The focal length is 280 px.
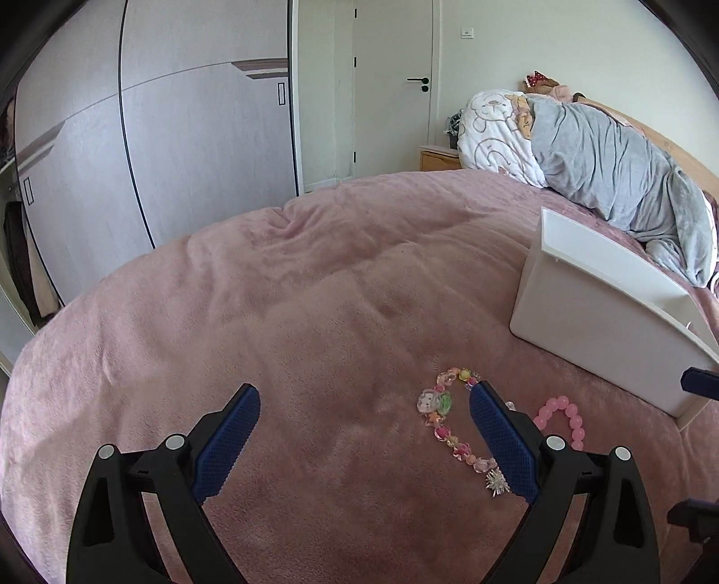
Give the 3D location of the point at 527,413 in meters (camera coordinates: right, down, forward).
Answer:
(0.132, 0.083, 0.181)

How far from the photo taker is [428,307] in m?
0.259

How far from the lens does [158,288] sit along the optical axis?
0.822 ft

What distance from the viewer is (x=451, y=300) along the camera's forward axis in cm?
26.9

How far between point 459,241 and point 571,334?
0.682 feet

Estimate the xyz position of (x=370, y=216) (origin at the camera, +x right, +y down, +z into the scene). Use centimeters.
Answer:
(1.2, -13.0, 36.8)

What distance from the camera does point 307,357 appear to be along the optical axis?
8.28 inches

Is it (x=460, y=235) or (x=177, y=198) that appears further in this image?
(x=177, y=198)

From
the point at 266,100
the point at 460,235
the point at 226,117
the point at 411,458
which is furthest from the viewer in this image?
the point at 266,100

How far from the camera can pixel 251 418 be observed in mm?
100

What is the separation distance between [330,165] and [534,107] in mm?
1973

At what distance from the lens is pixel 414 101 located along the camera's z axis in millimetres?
1570

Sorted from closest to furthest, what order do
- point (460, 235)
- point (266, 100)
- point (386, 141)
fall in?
point (460, 235), point (266, 100), point (386, 141)

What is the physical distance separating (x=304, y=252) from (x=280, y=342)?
0.136 meters

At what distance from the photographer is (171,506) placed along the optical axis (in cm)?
4.0

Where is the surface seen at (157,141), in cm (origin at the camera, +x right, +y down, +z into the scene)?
(-95.8, -78.8, 84.0)

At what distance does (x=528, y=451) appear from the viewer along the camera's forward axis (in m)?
0.064

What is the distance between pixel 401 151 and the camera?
6.284 feet

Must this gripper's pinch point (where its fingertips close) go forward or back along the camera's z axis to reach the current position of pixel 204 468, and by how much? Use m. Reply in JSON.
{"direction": "back", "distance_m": 0.070}

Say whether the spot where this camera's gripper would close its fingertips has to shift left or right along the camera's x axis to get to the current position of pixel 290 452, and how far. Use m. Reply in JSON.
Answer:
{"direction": "left", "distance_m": 0.045}

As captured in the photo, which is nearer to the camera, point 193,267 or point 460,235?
point 193,267

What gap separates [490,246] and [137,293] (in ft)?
1.540

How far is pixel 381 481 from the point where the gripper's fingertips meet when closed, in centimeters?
7.2

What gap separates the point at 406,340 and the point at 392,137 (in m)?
2.201

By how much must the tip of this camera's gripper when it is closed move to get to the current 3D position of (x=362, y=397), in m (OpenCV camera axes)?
(0.000, 0.027, 0.060)

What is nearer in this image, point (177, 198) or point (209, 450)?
point (209, 450)

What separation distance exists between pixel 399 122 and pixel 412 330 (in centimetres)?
214.3
